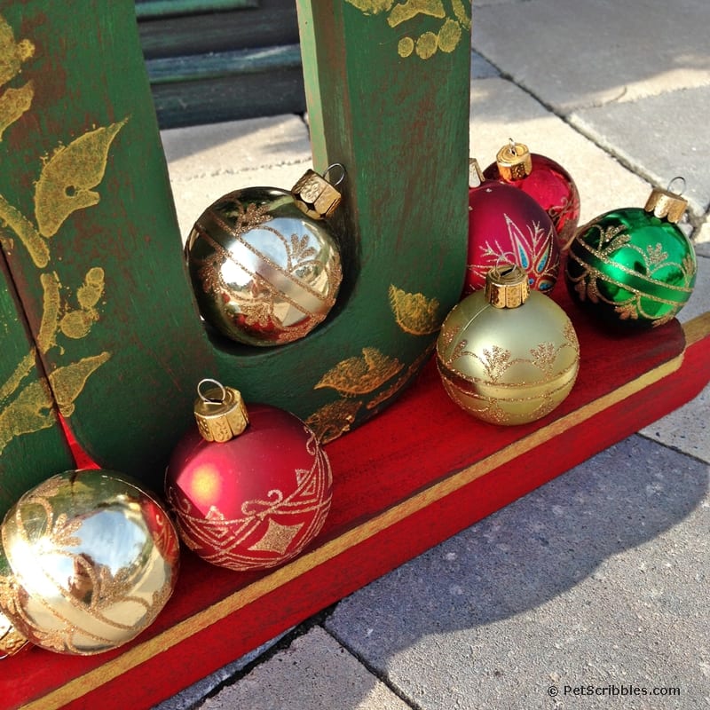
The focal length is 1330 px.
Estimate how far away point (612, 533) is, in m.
0.630
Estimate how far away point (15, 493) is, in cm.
53.3
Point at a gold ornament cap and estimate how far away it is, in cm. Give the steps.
Location: (219, 412)
Endpoints: (206, 379), (231, 438)
Apparent size = sqrt((231 - 206)^2 + (438 - 379)^2) = 64 px
Physical size: about 2.6 cm
Distance = focal length * physical size / apparent size = 1330 * 2.6 / 64 = 54.0 cm
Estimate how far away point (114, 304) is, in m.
0.523
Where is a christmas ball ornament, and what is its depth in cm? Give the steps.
Location: (247, 483)
Endpoints: (213, 380), (273, 564)
Apparent size = sqrt((273 - 213)^2 + (564 - 380)^2) = 194 px
Physical size: about 7.7 cm
Distance = focal length * physical size / apparent size = 1330 * 7.7 / 194 = 52.8 cm
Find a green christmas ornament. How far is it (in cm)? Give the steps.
Location: (634, 264)
Endpoints: (591, 313), (687, 201)
Apparent size = sqrt((687 - 591)^2 + (313 - 201)^2) = 148 px
Physical size: about 6.9 cm
Distance = focal length * physical size / apparent size = 1330 * 6.9 / 148 = 62.0 cm
